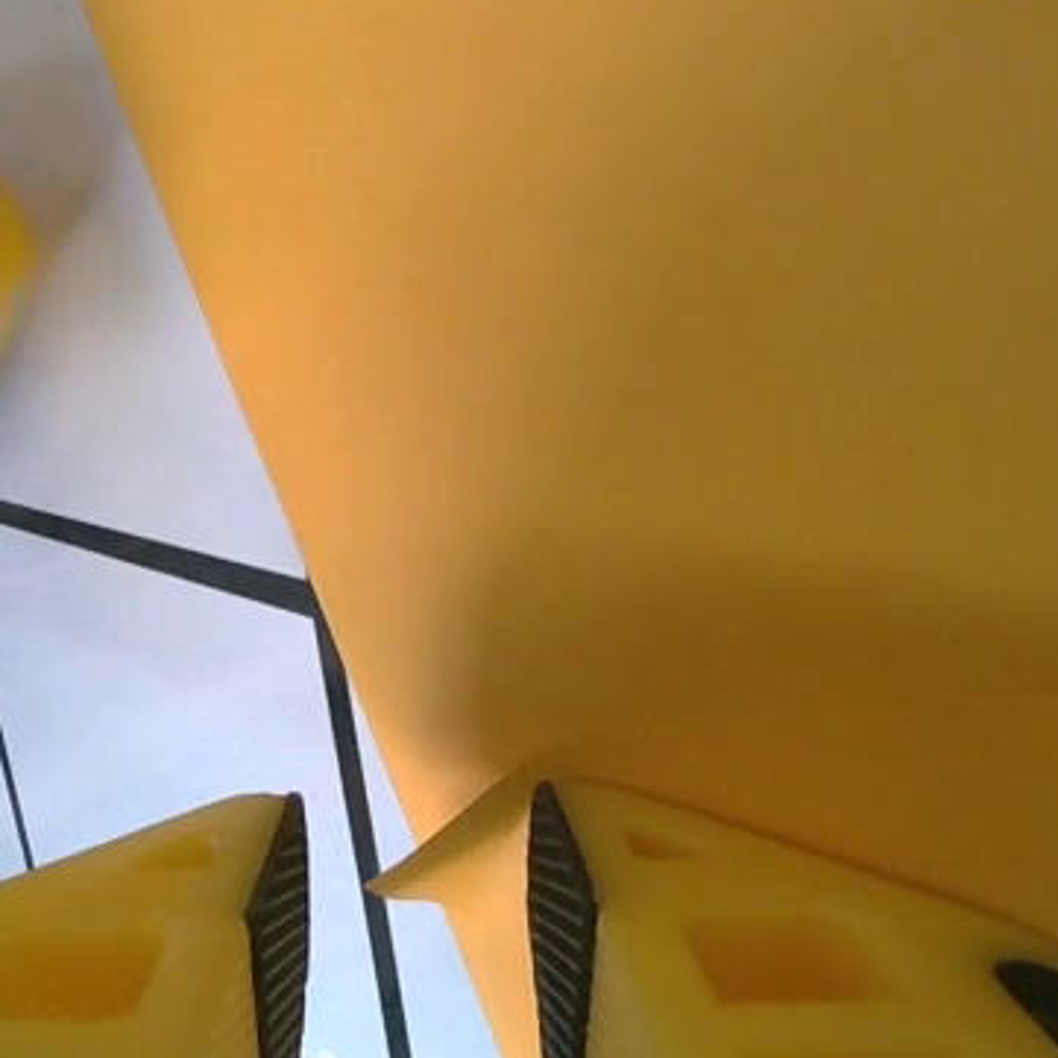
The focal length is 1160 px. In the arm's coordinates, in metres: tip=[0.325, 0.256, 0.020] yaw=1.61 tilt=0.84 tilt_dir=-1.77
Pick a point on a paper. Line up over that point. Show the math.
Paper: at (781, 206)
Going straight down, the gripper lands at: (497, 804)
Gap right in the image ≈ 0.022 m
Gap up in the image ≈ 0.051 m
Image right, in the arm's axes = (cos(yaw), sin(yaw)) = (cos(1.61), sin(1.61)) = (-0.039, 0.999)
Image up, in the arm's axes = (-sin(yaw), cos(yaw)) = (-0.999, -0.039)
Move = gap right * image right + gap up * image up = 0.022 * (-0.039, 0.999) + 0.051 * (-0.999, -0.039) = (-0.052, 0.020) m
New position = tip + move = (0.325, 0.256) + (-0.052, 0.020) = (0.273, 0.276) m
Length of the move = sqrt((-0.052)^2 + 0.020^2) = 0.056 m
Already lined up (within 0.02 m)? 0.056 >= 0.02, so no
